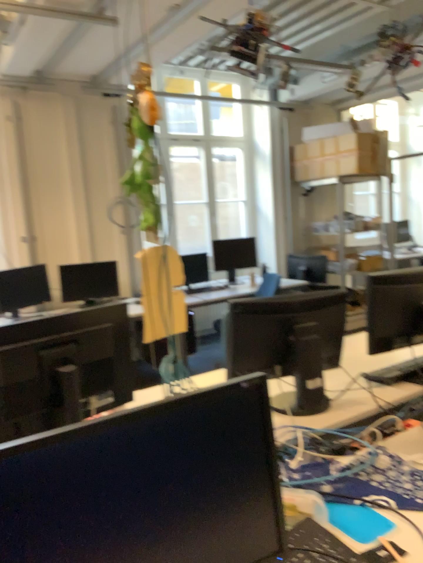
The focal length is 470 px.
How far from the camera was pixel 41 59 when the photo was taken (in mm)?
3756

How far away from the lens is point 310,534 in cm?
110

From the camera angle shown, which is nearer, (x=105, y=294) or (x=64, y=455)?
(x=64, y=455)

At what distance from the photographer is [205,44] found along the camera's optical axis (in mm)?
3547

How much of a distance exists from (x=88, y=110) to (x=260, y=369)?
383cm

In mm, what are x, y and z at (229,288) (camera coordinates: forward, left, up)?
(4738, -167, -83)

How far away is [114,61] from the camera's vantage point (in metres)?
4.00

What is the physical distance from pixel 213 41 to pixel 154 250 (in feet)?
8.71

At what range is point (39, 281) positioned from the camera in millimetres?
4316

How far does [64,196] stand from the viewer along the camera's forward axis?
185 inches

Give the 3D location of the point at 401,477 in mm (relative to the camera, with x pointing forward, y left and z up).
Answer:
(1320, -525, -550)

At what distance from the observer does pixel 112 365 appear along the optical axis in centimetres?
159

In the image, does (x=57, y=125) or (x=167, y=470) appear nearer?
(x=167, y=470)

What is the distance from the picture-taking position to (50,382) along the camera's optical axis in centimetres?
143

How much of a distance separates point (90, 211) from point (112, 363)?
139 inches

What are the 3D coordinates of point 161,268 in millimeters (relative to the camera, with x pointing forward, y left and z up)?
(1480, 161, 36)

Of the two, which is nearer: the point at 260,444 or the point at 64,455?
the point at 64,455

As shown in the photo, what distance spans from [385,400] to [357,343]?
2.03ft

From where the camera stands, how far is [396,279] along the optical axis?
2.06 m

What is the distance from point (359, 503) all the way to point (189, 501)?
61cm

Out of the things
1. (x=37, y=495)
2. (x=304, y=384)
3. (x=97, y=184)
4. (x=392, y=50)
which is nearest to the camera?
(x=37, y=495)

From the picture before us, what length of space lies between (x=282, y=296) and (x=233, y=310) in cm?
22

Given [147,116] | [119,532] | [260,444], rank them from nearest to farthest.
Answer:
[119,532] → [260,444] → [147,116]
